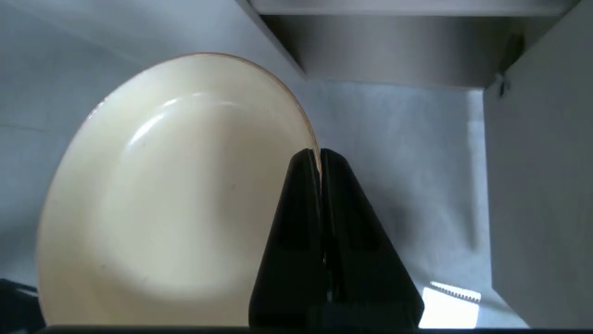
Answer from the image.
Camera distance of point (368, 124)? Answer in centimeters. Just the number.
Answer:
80.8
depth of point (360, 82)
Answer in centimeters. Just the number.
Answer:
68.0
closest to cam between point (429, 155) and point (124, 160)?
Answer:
point (124, 160)
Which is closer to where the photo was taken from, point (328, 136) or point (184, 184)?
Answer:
point (184, 184)
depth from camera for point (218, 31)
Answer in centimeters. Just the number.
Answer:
48.9
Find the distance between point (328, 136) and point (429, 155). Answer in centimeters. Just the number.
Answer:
26.2
